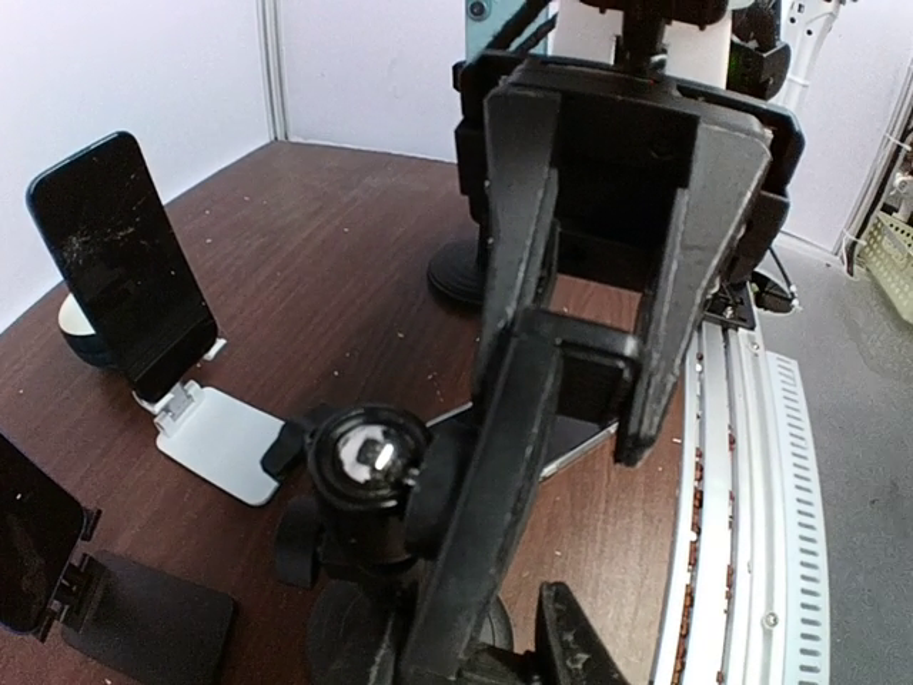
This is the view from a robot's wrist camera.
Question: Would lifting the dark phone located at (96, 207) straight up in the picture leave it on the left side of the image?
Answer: Yes.

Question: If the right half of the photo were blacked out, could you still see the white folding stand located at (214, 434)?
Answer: Yes.

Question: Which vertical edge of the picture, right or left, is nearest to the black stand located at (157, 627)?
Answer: Left.

